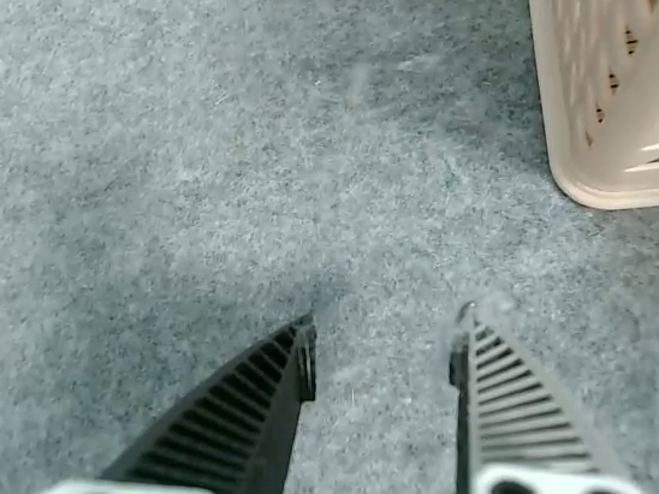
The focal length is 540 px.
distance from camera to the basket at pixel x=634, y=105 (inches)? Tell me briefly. Along the camera's viewing axis, the basket at pixel x=634, y=105 is 4.7 in out.
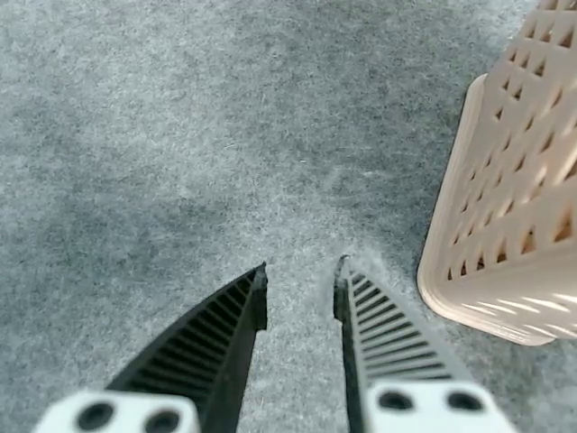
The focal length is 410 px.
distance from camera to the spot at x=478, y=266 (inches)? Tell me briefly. Along the camera's viewing axis, the spot at x=478, y=266 is 5.8 in out.
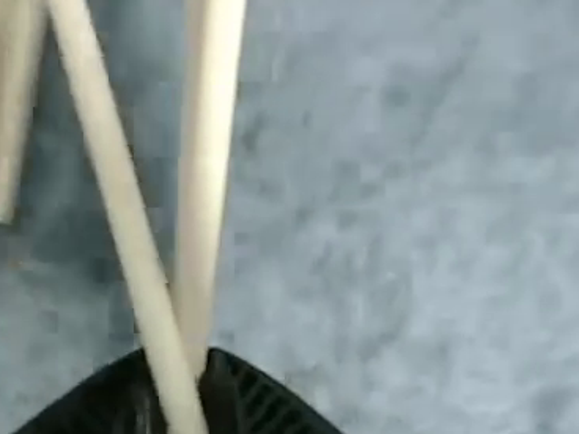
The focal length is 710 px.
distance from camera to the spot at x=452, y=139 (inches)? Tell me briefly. Along the camera's viewing axis, the spot at x=452, y=139 is 5.4 in out.
